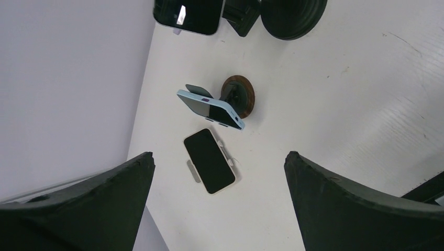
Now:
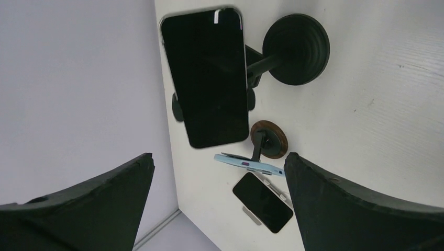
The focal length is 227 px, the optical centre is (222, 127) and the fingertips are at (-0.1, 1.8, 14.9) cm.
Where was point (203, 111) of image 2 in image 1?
out of view
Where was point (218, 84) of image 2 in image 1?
out of view
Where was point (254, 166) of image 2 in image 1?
[213, 102]
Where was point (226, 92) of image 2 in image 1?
out of view
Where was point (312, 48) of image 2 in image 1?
[309, 1]
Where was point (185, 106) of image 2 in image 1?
out of view
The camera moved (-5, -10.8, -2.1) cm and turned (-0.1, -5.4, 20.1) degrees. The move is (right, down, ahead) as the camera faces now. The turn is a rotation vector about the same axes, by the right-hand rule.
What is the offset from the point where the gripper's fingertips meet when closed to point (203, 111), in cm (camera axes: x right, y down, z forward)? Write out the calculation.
In image 1: out of view, so can't triangulate
Depth ≈ 23.1 cm
Right of the camera = (x - centre x) · depth / focal length = (203 - 222) · 23.1 / 227 = -1.9 cm
Down from the camera = (y - centre y) · depth / focal length = (111 - 127) · 23.1 / 227 = -1.6 cm
Offset = (right, down, depth) - fingertips = (-1.9, -1.6, 23.1) - (-0.1, 1.8, 14.9) = (-1.8, -3.4, 8.2) cm
Is that point where the fingertips would close? no
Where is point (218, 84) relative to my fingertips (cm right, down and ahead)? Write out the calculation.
In image 1: out of view, so can't triangulate
Depth ≈ 21.5 cm
Right of the camera = (x - centre x) · depth / focal length = (218 - 222) · 21.5 / 227 = -0.4 cm
Down from the camera = (y - centre y) · depth / focal length = (84 - 127) · 21.5 / 227 = -4.1 cm
Offset = (right, down, depth) - fingertips = (-0.4, -4.1, 21.5) - (-0.1, 1.8, 14.9) = (-0.3, -5.9, 6.6) cm
Is that point where the fingertips would close? no
